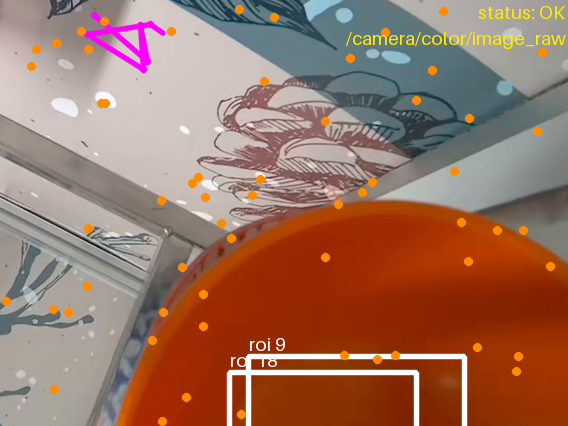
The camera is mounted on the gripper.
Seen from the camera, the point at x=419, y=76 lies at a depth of 35.7 cm.
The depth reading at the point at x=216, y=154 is 49.6 cm.
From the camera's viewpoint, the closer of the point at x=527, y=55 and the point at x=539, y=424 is the point at x=539, y=424.
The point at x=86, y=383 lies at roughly 76.9 cm from the camera.
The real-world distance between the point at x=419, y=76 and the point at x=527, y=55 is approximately 5.4 cm.
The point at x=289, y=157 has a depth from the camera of 46.6 cm.
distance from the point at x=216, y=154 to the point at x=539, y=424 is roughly 38.4 cm
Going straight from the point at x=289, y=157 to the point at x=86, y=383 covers 53.0 cm.
